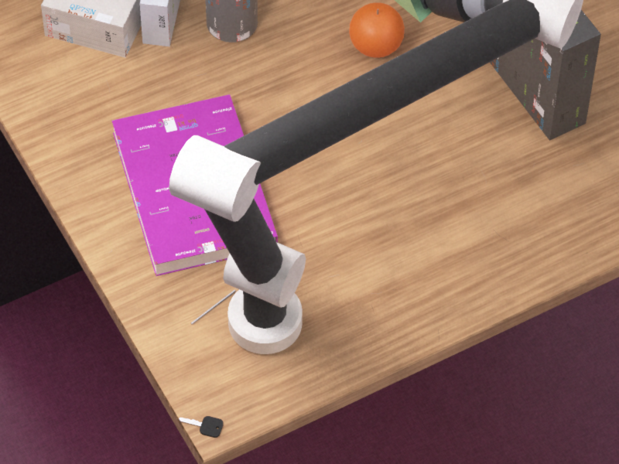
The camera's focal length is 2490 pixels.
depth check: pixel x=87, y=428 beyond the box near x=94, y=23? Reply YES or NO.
YES

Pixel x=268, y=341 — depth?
3.25 m

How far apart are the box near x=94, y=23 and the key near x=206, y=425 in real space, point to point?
0.64 m

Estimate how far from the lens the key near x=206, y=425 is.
3.21 m

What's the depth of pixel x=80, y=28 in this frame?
3.53 m

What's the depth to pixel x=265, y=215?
3.36 m

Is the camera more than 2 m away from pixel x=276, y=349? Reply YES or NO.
YES

